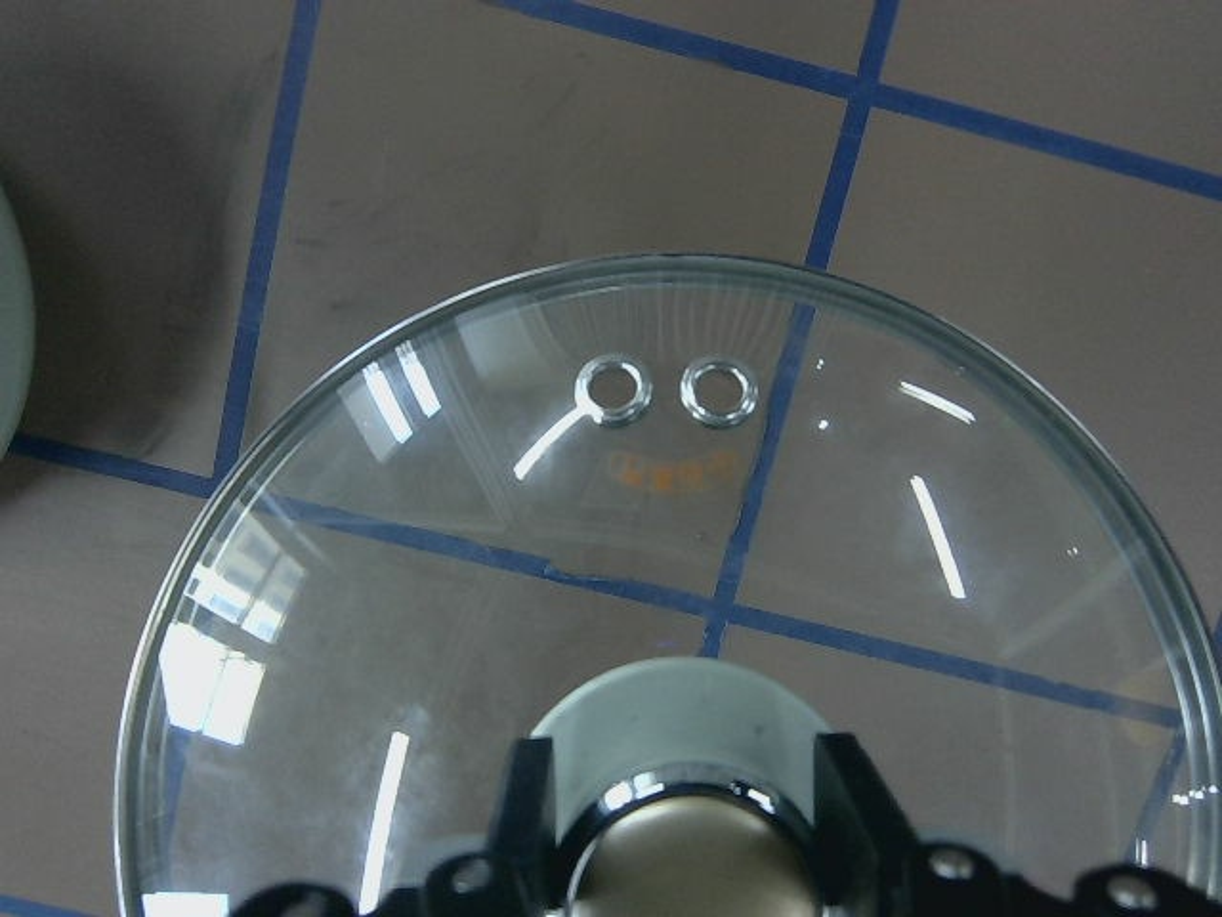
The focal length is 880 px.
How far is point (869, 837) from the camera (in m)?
0.121
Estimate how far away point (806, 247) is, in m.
0.385
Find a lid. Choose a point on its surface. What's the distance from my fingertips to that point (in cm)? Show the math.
Where the fingertips would meet: at (682, 784), depth ≈ 16.0 cm
Lid: at (860, 495), depth ≈ 34.6 cm
Forward = object depth - fingertip depth = 34.6 - 16.0 = 18.6 cm
Right of the fingertips ≈ 8.2 cm
Down from the fingertips ≈ -4.3 cm
Distance = √(forward² + right² + down²) = √(18.6² + 8.2² + (-4.3)²) = 20.8 cm
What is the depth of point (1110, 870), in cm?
10.5
